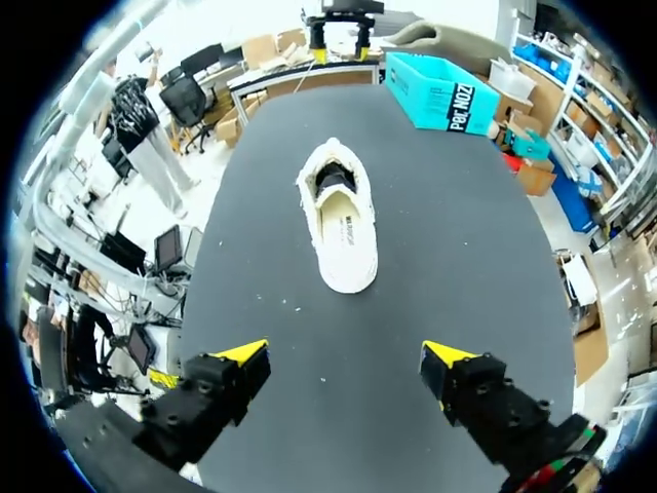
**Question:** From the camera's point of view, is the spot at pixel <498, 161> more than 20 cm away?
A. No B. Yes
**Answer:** B

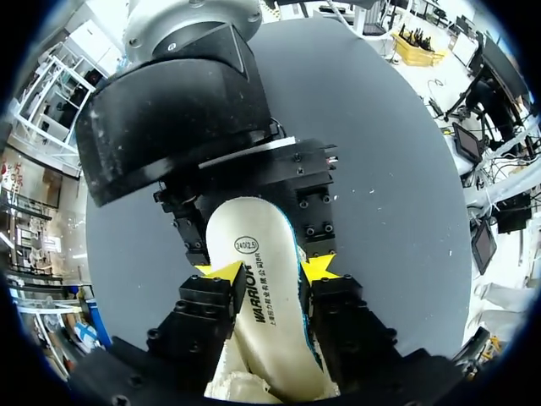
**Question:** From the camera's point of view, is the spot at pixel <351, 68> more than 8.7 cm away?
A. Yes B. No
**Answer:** A

